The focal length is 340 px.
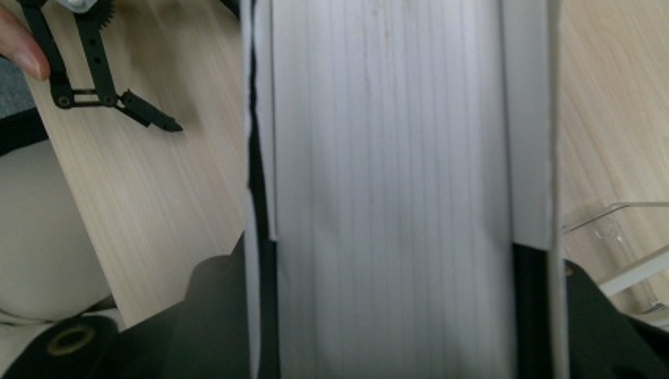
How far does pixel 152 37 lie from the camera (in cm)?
26.2

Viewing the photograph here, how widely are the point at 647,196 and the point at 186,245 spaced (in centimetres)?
34.0

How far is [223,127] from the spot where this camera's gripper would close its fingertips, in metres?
0.18

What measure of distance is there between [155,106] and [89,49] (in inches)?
2.50

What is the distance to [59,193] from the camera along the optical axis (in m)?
0.34

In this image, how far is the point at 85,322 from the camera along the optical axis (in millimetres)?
60

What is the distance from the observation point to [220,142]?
0.26m

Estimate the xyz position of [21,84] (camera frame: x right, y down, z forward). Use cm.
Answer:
(-87.5, -29.3, 95.5)

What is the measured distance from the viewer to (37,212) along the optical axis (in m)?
0.33

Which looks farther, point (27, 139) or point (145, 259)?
point (27, 139)

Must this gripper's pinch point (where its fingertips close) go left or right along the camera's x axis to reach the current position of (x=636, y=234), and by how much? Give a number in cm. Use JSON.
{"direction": "right", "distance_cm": 21.1}

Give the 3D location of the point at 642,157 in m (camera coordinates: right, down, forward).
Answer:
(0.227, -0.023, 0.250)

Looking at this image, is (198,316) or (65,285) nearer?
(198,316)

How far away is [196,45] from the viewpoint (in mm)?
262

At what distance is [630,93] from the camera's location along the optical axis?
25.3cm

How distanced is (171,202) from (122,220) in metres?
0.04

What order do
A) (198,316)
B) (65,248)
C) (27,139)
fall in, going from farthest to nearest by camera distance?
(27,139) > (65,248) > (198,316)

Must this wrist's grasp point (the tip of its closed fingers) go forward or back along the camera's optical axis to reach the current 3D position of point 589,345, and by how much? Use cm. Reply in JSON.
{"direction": "back", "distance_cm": 5.8}

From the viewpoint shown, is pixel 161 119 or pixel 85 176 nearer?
pixel 161 119

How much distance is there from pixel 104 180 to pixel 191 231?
0.250ft

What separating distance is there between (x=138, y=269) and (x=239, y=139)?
121 mm

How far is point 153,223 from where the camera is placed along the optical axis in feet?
0.83

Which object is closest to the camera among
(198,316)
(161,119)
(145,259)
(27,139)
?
(198,316)

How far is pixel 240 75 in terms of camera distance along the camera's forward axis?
260 mm

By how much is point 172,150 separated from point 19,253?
0.21 m

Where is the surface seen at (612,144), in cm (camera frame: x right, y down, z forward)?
(20.6, -3.3, 25.1)

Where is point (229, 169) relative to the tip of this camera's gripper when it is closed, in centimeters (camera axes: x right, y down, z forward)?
(-8.7, -2.1, 14.4)
